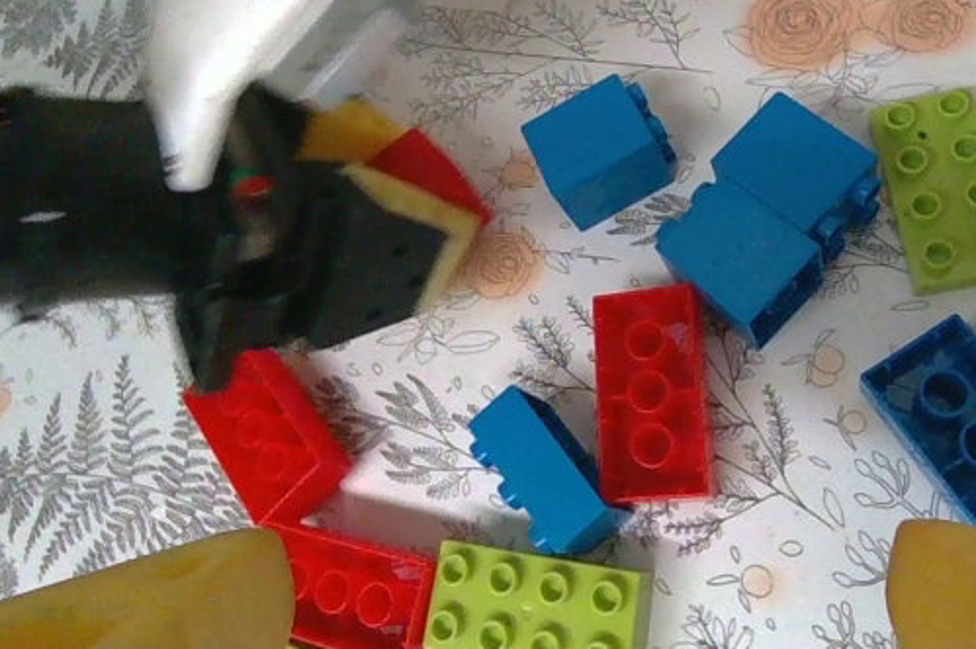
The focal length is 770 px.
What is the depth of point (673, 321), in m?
0.238
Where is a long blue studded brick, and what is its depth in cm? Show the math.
Position in the image: (798, 165)
Opposite edges: (743, 125), (869, 221)
Size in pixels = √((869 - 743)² + (221 - 125)²) = 158 px
True size ≈ 4.9 cm
Distance = focal length × true size / size in pixels = 770 × 4.9 / 158 = 23.9 cm
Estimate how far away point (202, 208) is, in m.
0.199
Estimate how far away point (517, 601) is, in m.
0.222
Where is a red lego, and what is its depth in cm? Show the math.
Position in the image: (656, 434)
Opposite edges: (648, 289), (658, 498)
Size in pixels = √((658 - 648)² + (498 - 289)²) = 209 px
True size ≈ 6.3 cm
Distance = focal length × true size / size in pixels = 770 × 6.3 / 209 = 23.2 cm
